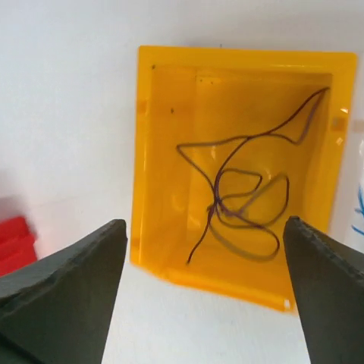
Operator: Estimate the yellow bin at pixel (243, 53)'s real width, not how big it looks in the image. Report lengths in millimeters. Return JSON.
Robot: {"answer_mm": 124}
